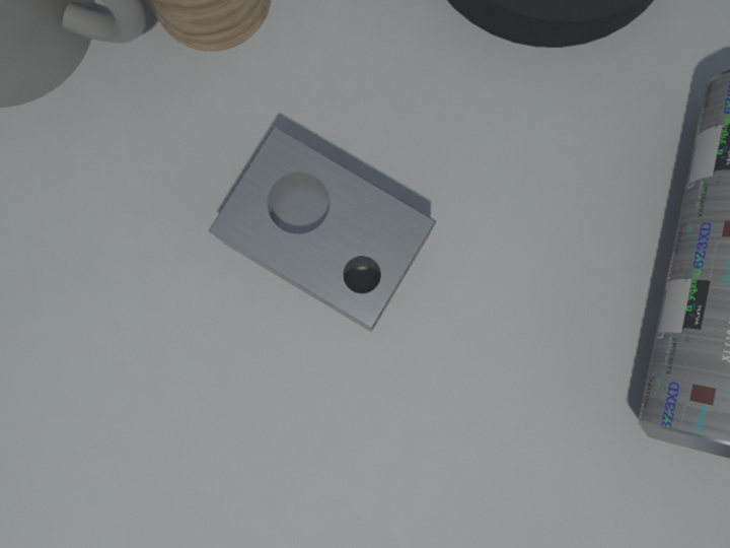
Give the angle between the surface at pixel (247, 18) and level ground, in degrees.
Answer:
90°.
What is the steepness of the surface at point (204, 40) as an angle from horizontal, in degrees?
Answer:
90°.
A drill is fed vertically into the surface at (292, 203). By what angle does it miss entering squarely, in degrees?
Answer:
0°.
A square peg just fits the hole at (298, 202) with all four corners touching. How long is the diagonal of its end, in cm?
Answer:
2.2 cm.
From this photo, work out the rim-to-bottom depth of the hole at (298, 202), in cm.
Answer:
1.2 cm.
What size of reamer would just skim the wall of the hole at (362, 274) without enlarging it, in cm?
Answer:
1.3 cm.
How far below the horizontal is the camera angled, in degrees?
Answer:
84°.
